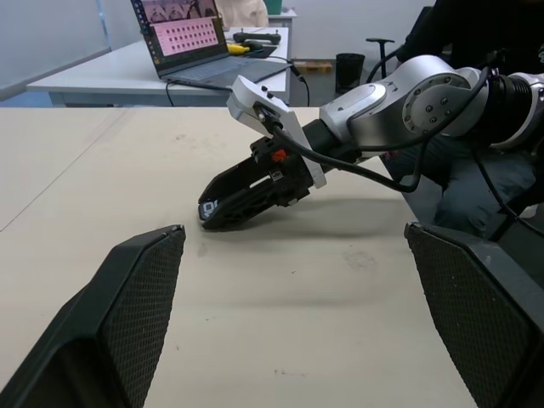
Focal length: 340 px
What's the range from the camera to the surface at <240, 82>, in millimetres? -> 252
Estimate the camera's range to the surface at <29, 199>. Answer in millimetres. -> 361
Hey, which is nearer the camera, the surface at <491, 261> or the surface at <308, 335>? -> surface at <491, 261>
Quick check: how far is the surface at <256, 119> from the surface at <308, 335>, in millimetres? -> 164
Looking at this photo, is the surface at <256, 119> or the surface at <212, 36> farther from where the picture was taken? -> surface at <212, 36>
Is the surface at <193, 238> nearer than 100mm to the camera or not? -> No
